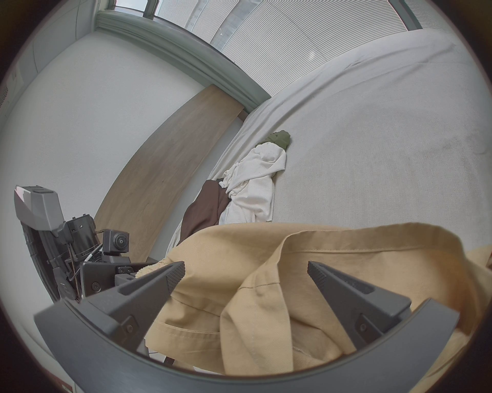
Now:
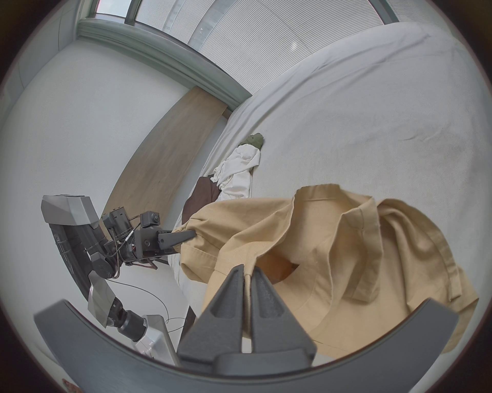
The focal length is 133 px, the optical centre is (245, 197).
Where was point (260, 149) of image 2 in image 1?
[286, 149]
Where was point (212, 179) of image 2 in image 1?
[221, 183]
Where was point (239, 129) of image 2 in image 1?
[259, 128]
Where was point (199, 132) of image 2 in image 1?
[212, 131]
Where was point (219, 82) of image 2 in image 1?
[238, 80]
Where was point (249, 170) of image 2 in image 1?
[271, 175]
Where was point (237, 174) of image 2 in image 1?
[254, 180]
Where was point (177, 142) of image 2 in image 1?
[187, 140]
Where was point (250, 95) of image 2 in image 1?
[269, 97]
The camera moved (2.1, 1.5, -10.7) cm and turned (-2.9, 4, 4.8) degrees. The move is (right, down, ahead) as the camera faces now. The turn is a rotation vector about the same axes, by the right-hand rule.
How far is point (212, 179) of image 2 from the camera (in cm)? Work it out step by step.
Match in image 1: (221, 183)
Lens distortion: small
Without the rotation = (221, 183) rotated by (2.9, -4, -4.8) degrees = (210, 178)
Parallax in x = 210 - 212 = -2 px, too small to triangulate
Depth by eye ≈ 56.8 cm
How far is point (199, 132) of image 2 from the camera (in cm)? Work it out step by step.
Match in image 1: (212, 131)
Lens distortion: too large to triangulate
Depth by eye ≈ 99.4 cm
